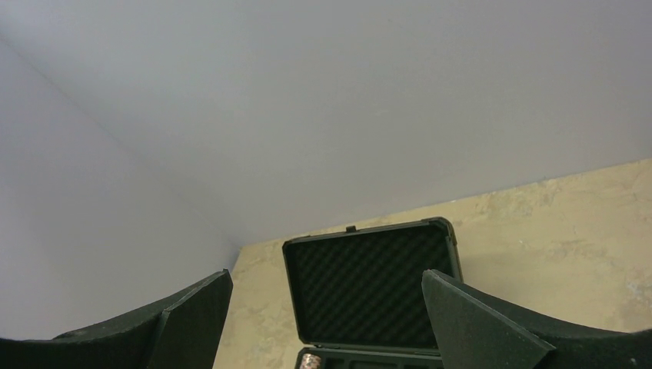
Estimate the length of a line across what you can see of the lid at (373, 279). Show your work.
Actual size ≈ 21.7 cm
Edge pixels: (368, 228), (380, 349)
Apparent size = √((380 − 368)² + (349 − 228)²) = 122 px
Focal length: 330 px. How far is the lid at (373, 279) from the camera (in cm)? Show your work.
Distance = focal length × actual size ÷ apparent size = 330 × 21.7 ÷ 122 = 58.7 cm
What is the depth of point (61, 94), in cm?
79.5
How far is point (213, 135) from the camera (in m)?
0.81
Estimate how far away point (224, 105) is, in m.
0.75
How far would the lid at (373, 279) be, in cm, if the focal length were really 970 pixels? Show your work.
Distance = focal length × actual size ÷ apparent size = 970 × 21.7 ÷ 122 = 172.5 cm
